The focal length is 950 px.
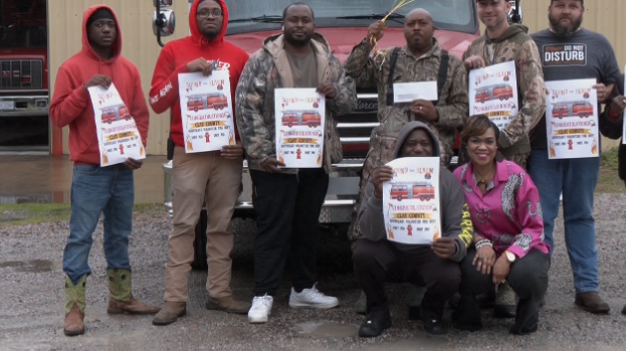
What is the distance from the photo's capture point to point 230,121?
559 cm

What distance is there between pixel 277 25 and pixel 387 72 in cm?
138

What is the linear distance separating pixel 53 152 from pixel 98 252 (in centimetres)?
725

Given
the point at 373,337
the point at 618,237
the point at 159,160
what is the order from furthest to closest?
1. the point at 159,160
2. the point at 618,237
3. the point at 373,337

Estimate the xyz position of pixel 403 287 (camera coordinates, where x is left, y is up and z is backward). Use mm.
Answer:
(-637, -786, -6754)

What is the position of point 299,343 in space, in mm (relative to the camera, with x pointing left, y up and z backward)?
(72, -916, -5230)

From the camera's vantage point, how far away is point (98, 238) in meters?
8.55

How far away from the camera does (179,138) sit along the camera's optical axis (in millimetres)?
5681

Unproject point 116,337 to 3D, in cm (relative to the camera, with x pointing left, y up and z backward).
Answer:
(111, -91, -536)

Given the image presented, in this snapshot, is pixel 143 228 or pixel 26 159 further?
pixel 26 159

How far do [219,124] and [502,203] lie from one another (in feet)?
5.52

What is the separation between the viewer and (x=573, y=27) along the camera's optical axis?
18.6 ft

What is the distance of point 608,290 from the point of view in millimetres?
6483

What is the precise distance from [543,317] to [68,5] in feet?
34.4

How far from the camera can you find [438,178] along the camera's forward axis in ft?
16.8

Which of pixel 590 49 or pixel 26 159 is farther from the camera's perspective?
pixel 26 159

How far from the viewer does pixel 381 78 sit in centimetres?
560

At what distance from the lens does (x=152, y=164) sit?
1375 cm

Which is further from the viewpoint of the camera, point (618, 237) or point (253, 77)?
point (618, 237)

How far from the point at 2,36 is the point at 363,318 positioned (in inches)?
520

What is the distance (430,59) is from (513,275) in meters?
1.31

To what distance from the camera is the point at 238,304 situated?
592 centimetres

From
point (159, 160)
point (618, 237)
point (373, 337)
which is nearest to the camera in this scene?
point (373, 337)
